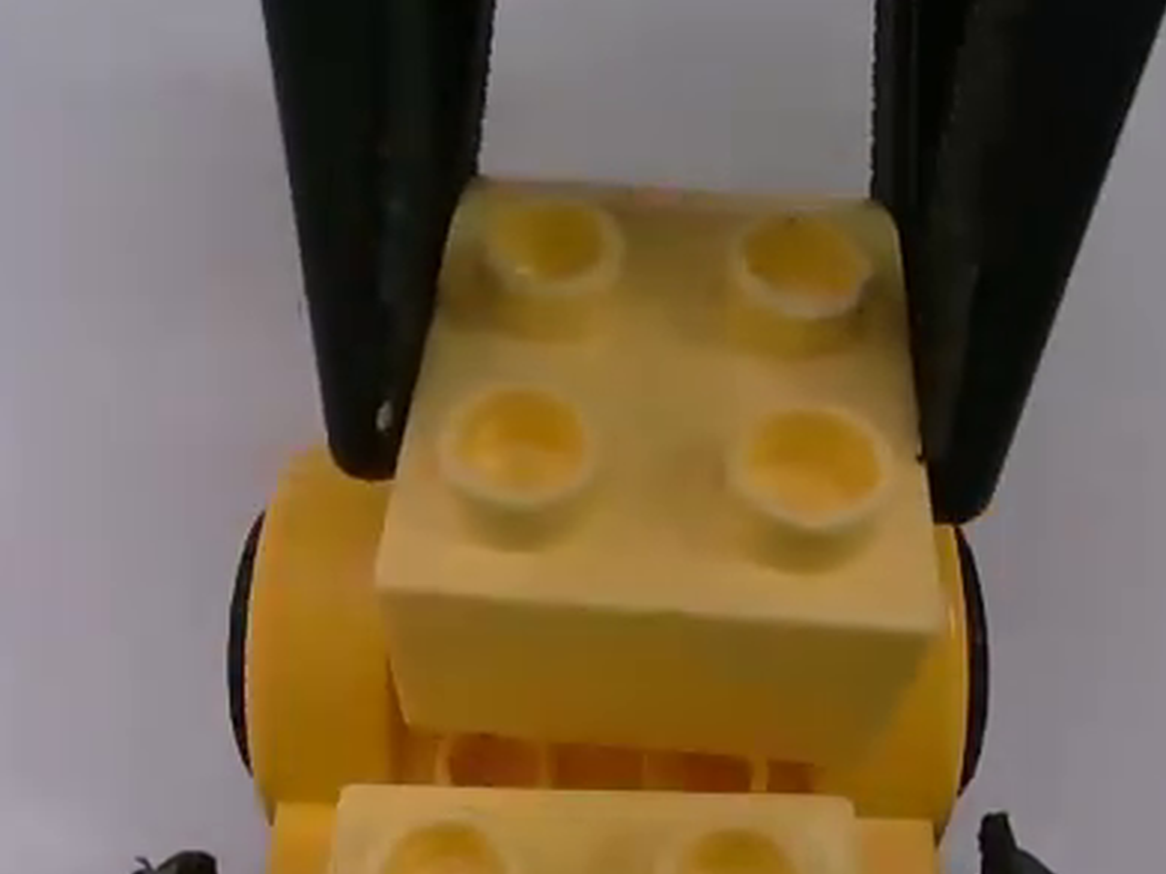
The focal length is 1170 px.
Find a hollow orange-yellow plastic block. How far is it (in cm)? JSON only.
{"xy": [654, 538], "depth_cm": 6.8}
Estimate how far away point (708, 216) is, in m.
0.08
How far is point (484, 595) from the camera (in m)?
0.07
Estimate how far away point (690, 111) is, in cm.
17.7
